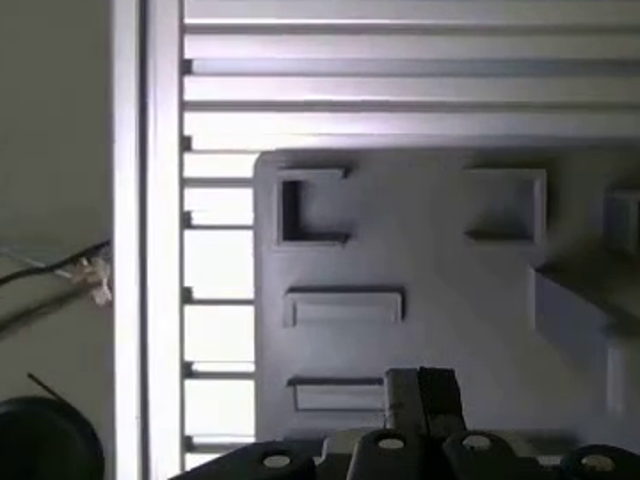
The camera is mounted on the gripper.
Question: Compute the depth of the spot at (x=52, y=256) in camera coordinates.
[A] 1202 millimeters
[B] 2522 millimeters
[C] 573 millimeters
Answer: A

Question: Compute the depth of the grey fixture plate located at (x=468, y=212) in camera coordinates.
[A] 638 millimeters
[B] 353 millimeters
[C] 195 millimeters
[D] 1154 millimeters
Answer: B

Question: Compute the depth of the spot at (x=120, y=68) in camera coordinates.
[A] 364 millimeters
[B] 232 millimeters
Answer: A

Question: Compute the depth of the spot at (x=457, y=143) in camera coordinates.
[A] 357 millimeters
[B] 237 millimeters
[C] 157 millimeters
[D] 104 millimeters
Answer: A

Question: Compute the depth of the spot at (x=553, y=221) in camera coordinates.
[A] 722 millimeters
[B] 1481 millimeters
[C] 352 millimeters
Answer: C

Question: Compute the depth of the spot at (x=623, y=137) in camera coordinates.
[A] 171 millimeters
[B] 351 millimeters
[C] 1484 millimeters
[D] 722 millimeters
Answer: B

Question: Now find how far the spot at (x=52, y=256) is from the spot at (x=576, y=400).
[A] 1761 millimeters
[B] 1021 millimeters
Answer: B

